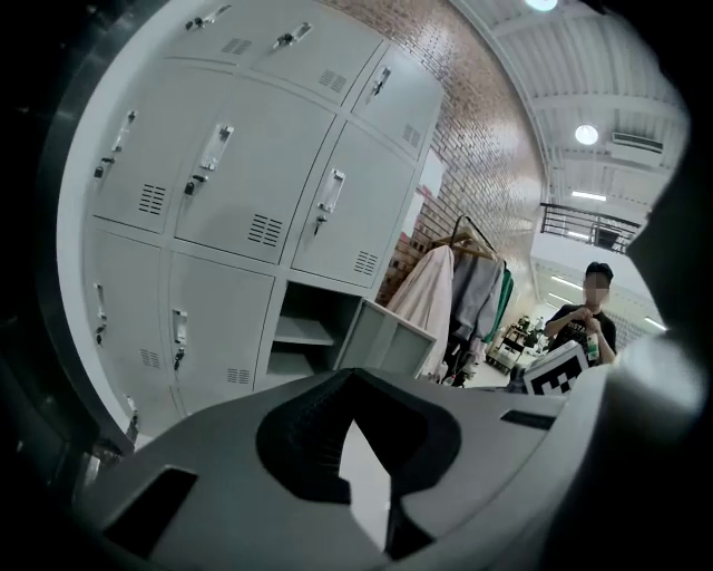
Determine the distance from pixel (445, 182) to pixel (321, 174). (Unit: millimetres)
1173
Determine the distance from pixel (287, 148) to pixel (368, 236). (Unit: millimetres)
306
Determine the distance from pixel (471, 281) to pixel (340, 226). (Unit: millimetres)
1045
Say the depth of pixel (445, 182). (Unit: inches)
42.6
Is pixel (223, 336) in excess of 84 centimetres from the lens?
No.
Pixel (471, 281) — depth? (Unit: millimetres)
1021
